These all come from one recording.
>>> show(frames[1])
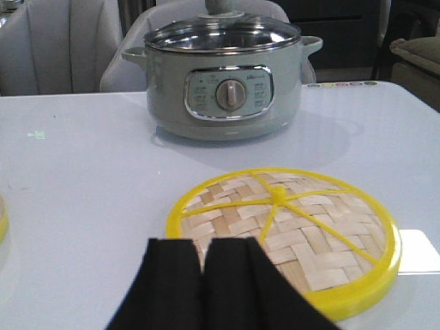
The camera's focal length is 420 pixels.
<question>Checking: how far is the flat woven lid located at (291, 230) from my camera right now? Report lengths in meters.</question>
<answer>0.373</answer>
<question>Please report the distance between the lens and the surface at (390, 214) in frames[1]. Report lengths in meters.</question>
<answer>0.458</answer>
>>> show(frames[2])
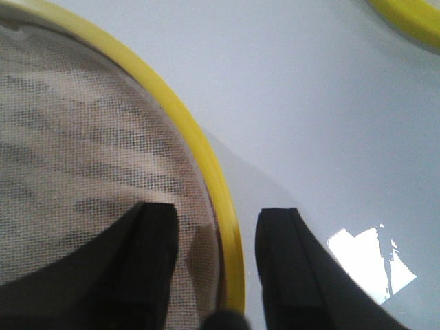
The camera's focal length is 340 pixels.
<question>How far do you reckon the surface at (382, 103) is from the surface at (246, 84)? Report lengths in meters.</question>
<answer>0.100</answer>
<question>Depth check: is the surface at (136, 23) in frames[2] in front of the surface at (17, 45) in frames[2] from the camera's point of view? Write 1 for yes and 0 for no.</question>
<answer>0</answer>
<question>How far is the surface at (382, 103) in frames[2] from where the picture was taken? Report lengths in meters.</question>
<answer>0.248</answer>
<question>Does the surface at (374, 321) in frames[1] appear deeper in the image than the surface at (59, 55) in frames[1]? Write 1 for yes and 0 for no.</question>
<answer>0</answer>
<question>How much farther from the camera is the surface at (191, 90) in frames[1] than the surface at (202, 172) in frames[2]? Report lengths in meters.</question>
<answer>0.395</answer>
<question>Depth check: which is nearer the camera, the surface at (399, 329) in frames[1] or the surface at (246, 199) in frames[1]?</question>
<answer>surface at (399, 329) in frames[1]</answer>
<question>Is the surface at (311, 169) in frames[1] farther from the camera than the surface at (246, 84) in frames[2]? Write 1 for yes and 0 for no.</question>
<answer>1</answer>
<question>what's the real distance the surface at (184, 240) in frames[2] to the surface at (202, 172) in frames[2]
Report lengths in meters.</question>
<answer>0.044</answer>
